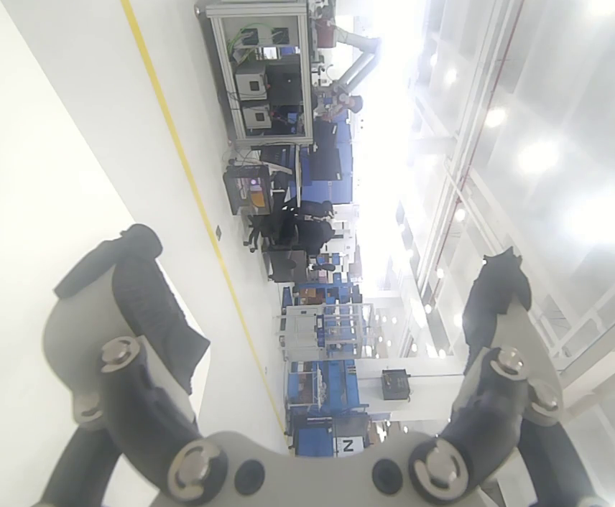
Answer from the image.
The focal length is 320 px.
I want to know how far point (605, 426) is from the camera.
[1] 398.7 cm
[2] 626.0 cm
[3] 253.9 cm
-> 1
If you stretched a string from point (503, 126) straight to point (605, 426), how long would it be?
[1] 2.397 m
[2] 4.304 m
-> 2
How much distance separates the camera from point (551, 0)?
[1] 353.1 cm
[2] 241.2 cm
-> 1
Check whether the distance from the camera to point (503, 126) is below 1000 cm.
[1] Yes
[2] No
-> 1
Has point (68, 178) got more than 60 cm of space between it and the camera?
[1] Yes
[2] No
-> 2
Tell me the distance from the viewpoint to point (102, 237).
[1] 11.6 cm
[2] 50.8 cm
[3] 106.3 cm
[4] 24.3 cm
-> 2
